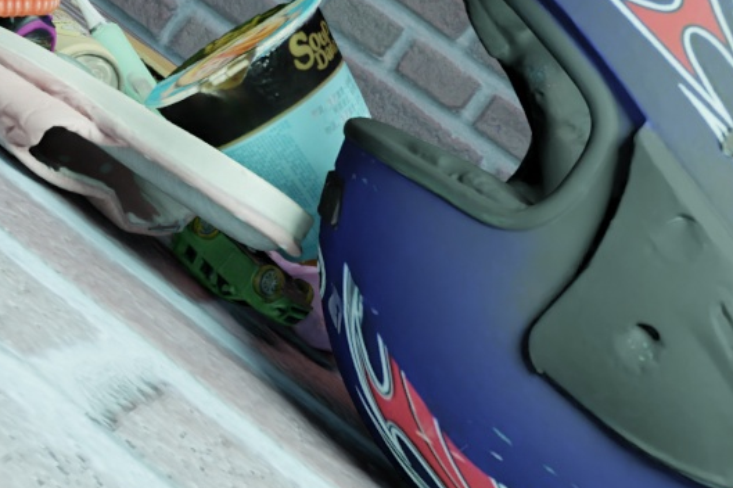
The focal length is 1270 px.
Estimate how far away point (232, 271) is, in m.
0.66
